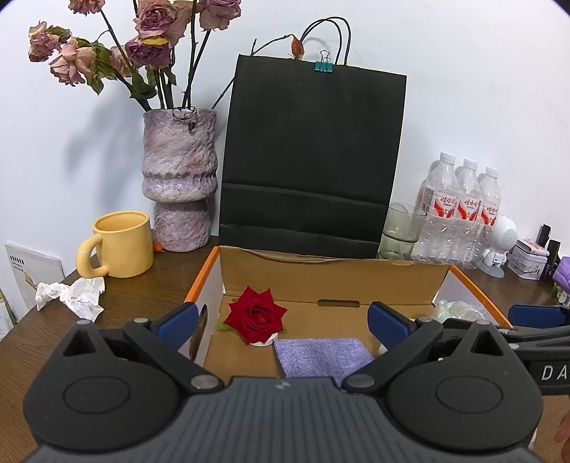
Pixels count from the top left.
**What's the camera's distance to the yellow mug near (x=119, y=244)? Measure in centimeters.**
33cm

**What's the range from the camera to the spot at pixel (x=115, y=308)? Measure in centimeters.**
28cm

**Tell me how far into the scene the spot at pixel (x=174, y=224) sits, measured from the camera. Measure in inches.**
17in

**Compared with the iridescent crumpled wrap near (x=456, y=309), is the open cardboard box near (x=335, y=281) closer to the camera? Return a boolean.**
False

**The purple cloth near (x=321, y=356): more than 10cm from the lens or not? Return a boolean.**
True

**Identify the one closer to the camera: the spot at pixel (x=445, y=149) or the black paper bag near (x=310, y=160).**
The black paper bag near (x=310, y=160)

